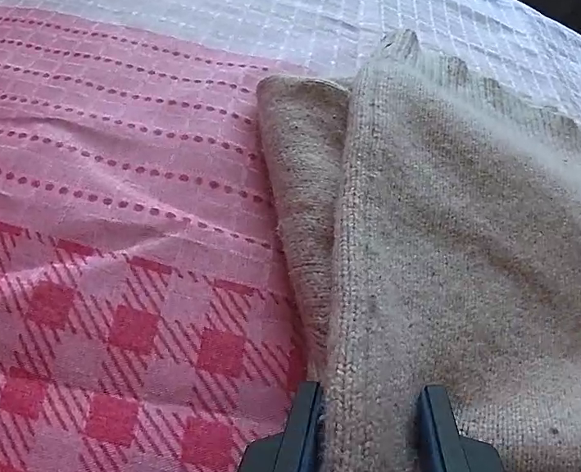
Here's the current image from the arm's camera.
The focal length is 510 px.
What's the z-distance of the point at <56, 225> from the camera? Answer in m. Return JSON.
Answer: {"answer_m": 0.153}
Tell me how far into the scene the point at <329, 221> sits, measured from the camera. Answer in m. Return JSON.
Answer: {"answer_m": 0.153}
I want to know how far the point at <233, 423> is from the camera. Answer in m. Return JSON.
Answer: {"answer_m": 0.128}
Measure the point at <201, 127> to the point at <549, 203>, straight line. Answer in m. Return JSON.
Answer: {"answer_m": 0.141}
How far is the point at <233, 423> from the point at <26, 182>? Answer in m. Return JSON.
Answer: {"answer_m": 0.109}
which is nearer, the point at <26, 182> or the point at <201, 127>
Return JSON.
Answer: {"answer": "point at <26, 182>"}
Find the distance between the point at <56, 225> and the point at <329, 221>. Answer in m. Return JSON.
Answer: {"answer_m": 0.089}
